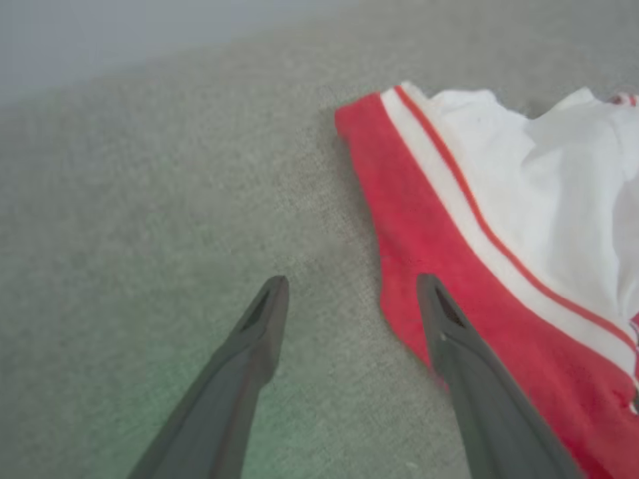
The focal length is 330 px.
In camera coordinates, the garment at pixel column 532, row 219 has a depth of 14.1 cm.
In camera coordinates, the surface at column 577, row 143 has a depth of 14.5 cm.
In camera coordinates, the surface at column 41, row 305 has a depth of 12.1 cm.
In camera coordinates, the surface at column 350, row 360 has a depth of 13.2 cm.
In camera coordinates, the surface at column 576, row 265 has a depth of 13.4 cm.
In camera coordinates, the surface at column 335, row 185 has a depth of 14.9 cm.
